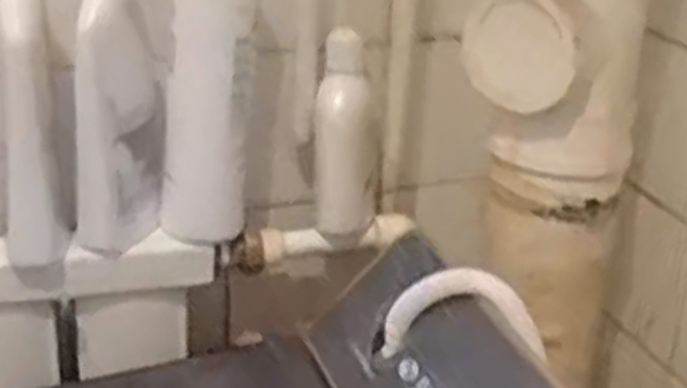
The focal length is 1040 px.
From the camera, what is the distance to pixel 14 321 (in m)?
0.901

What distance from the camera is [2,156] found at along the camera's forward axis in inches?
33.20

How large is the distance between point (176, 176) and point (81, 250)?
0.104m

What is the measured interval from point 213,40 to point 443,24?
0.257m

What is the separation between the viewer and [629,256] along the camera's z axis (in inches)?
42.91

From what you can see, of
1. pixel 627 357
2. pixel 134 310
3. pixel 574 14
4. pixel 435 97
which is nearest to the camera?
pixel 574 14

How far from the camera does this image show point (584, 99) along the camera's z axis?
0.830m

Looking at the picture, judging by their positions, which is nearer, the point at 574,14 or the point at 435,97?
the point at 574,14

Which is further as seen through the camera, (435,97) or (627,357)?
(627,357)

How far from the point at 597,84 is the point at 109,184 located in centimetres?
40.5

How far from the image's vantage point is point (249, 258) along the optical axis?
3.030 feet

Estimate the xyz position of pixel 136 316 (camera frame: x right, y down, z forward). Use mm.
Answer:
(-186, 110, 924)

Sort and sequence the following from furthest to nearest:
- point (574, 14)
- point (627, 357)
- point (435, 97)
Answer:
1. point (627, 357)
2. point (435, 97)
3. point (574, 14)

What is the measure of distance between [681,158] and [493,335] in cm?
37.4

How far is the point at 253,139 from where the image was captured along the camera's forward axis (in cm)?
100.8

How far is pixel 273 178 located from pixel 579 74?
336 millimetres

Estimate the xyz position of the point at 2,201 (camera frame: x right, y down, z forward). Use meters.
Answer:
(-0.287, 0.006, 0.860)

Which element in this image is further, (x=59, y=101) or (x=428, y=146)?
(x=428, y=146)

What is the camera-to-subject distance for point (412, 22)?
0.936 metres

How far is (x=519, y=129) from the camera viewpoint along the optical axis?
2.768ft

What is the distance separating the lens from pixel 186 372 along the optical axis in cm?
90.5

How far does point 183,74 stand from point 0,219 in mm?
200

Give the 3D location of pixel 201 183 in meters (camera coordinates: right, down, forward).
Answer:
(-0.123, -0.009, 0.893)
